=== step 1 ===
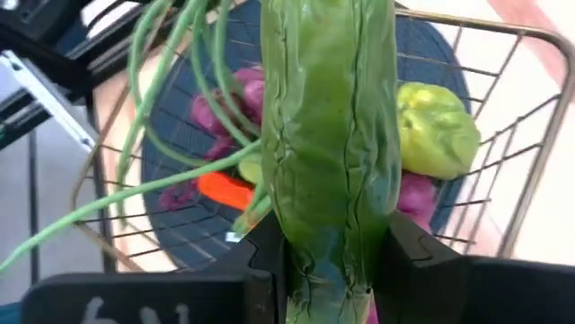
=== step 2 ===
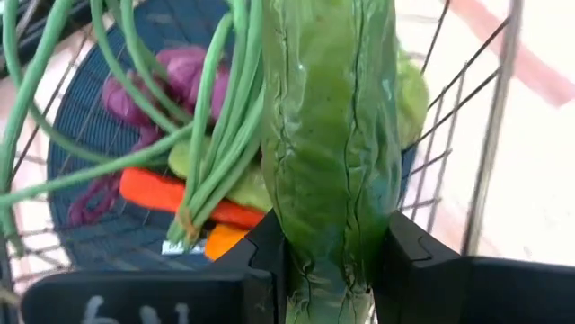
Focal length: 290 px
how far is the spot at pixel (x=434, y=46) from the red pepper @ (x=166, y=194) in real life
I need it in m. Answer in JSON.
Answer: {"value_m": 0.264}
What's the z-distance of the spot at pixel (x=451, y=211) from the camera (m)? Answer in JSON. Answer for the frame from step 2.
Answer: {"value_m": 0.222}
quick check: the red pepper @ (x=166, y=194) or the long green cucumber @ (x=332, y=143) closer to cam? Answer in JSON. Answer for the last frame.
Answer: {"value": "long green cucumber"}
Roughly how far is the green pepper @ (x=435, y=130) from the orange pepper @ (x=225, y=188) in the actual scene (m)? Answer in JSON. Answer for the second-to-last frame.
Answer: {"value_m": 0.197}
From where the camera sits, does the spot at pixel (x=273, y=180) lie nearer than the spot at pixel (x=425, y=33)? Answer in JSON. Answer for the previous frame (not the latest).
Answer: {"value": true}
